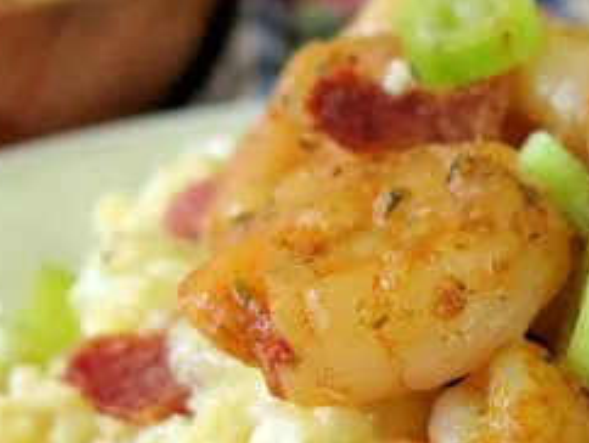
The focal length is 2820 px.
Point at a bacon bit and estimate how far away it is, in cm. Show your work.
Location: (402, 113)
Opposite edges: (307, 110), (505, 113)
Size in pixels = sqrt((505 - 307)^2 + (113 - 110)^2) = 198 px
True size: about 2.2 cm
Distance = focal length * true size / size in pixels = 2820 * 2.2 / 198 = 31.3 cm
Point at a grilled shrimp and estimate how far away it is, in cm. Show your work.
Location: (380, 273)
Opposite edges: (195, 322), (565, 225)
Size in pixels = sqrt((565 - 195)^2 + (322 - 225)^2) = 383 px
True size: about 3.9 cm
Distance = focal length * true size / size in pixels = 2820 * 3.9 / 383 = 28.7 cm
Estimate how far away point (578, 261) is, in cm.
30.3
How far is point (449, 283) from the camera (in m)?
0.286
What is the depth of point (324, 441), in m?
0.298
